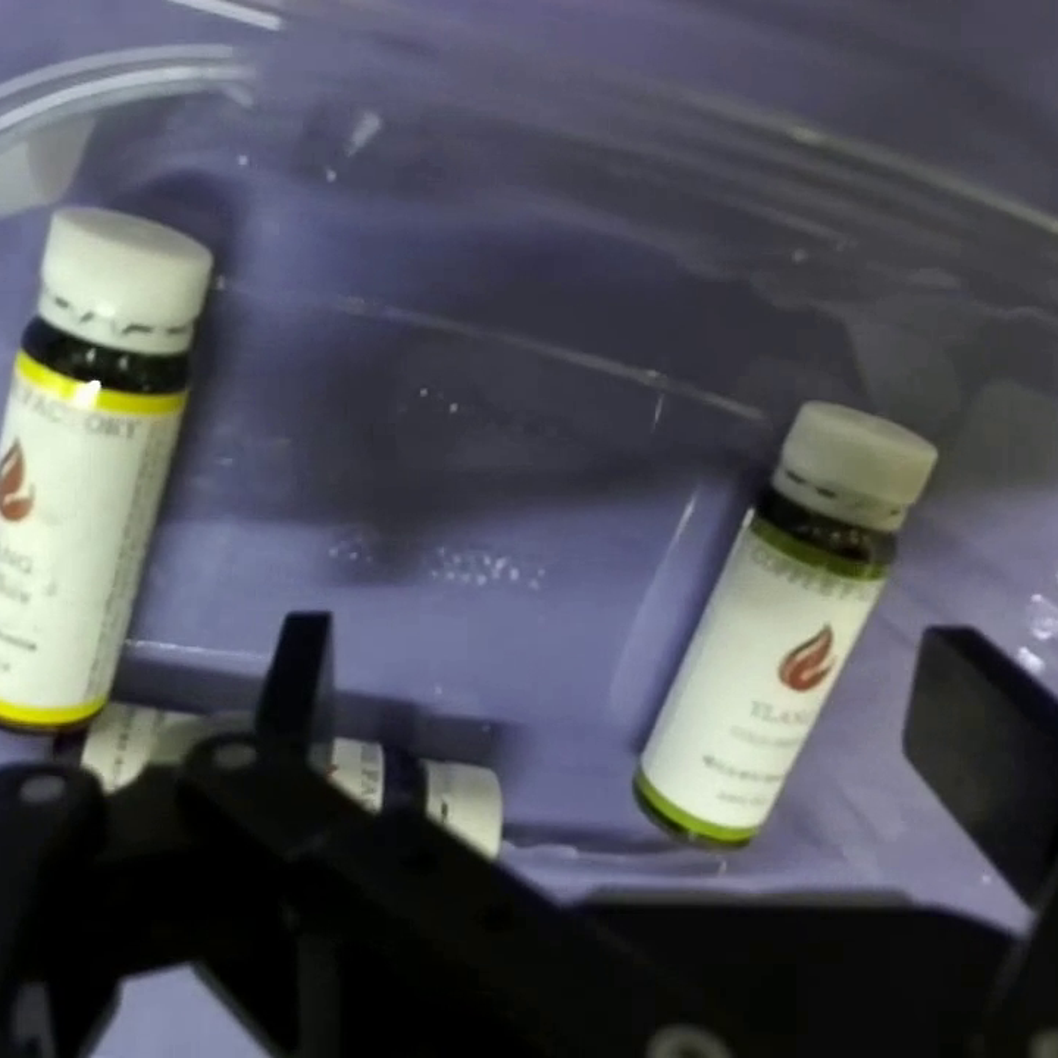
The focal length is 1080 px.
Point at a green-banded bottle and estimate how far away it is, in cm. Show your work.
Pixel: (773, 647)
Opposite edges: (686, 835), (876, 417)
Size in the image = √((876 - 686)² + (835 - 417)²) = 459 px
Physical size ≈ 7.9 cm
Distance from the camera = focal length × physical size / size in the image = 1080 × 7.9 / 459 = 18.6 cm
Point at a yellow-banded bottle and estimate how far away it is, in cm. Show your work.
Pixel: (77, 515)
Opposite edges: (24, 729), (138, 217)
Size in the image = √((138 - 24)² + (729 - 217)²) = 525 px
Physical size ≈ 8.2 cm
Distance from the camera = focal length × physical size / size in the image = 1080 × 8.2 / 525 = 16.9 cm
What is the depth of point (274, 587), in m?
0.19
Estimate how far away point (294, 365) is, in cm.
17.1
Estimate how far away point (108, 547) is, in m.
0.16
